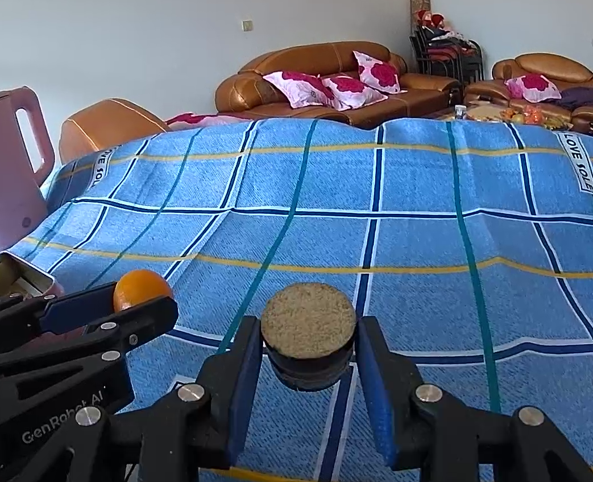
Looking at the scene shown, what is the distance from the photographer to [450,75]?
316.4cm

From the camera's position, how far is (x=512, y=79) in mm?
2560

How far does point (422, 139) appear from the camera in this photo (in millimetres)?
336

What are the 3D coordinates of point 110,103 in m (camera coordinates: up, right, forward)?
(0.542, -0.749, 1.175)

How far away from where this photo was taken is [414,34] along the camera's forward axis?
10.874 feet

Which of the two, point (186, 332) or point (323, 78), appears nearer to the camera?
point (186, 332)

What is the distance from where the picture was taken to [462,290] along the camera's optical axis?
0.21m

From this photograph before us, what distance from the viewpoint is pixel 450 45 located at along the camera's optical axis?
9.898 feet

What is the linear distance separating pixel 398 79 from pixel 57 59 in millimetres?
2832

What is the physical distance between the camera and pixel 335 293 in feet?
0.41

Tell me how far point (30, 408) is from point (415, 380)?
0.10 meters

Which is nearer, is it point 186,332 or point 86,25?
point 186,332

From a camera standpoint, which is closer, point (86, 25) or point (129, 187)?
point (129, 187)

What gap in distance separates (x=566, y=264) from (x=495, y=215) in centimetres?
8.1

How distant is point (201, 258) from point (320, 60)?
2784mm

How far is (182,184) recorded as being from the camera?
0.39 meters

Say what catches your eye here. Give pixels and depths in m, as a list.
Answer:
- dark plug (308, 333): 0.113 m

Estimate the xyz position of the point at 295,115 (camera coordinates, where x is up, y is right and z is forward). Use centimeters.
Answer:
(73.7, -0.6, 196.2)
